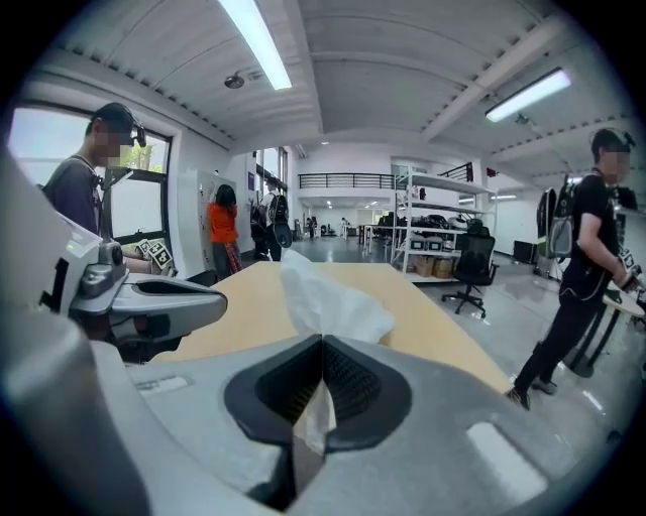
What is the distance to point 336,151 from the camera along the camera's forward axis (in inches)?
189.29

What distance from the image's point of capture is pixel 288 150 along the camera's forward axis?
4848 millimetres

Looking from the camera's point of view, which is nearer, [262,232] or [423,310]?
[423,310]

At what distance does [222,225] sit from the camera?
1.751 metres

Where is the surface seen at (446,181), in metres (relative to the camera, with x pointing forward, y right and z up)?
(1.851, 1.942, 1.228)

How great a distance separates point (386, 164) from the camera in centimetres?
480.4

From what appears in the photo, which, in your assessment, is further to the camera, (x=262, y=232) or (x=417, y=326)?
(x=262, y=232)

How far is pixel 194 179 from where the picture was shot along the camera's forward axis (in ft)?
4.535

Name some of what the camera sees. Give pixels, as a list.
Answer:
- tissue [325, 299]

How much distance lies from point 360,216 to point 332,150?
8.658 ft

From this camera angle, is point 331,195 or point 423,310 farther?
point 331,195

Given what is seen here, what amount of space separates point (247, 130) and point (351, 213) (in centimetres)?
425.8

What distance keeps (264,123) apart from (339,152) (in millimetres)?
3671

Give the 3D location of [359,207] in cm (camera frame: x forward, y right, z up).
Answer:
(541.0, 136.9, 196.7)

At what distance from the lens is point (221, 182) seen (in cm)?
179.6

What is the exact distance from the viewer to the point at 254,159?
313.8cm

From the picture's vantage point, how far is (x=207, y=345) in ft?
1.016

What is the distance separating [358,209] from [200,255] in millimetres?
5154
